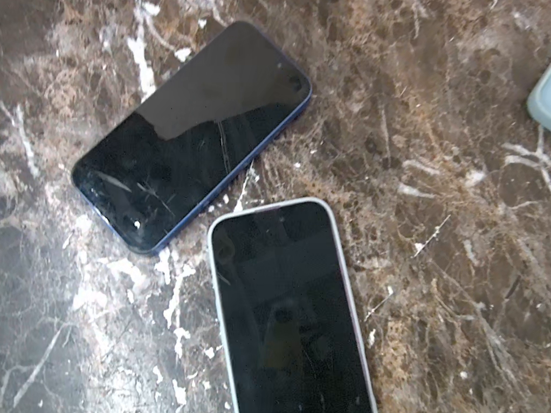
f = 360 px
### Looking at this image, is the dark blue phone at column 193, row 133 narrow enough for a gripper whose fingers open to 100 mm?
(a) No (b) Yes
b

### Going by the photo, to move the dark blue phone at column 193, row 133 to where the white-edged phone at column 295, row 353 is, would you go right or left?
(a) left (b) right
b

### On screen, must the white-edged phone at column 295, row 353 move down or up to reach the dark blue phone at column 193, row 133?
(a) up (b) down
a

